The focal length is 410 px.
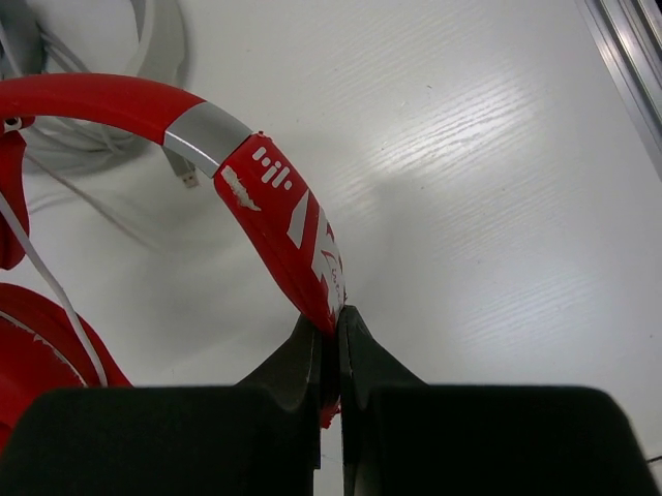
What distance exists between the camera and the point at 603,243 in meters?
0.31

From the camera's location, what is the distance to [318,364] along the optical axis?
0.298 ft

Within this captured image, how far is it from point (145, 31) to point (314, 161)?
0.488 feet

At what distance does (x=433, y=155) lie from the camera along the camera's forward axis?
0.32 metres

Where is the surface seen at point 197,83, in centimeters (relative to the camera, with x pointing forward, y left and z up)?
(33.6, 11.7, 14.1)

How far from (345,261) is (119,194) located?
213 mm

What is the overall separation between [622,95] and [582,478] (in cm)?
34.9

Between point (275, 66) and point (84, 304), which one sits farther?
point (84, 304)

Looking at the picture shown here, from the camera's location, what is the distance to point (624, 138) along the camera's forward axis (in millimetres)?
295

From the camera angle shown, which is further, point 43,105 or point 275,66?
point 275,66

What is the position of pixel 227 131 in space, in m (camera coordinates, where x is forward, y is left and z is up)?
(0.097, 0.027, 0.029)

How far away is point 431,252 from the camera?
0.33 m

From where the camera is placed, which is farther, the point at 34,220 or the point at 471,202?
the point at 34,220

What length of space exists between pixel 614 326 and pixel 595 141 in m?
0.14

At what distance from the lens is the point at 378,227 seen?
333 mm

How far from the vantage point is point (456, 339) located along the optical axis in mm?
338

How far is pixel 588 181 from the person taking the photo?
0.996ft
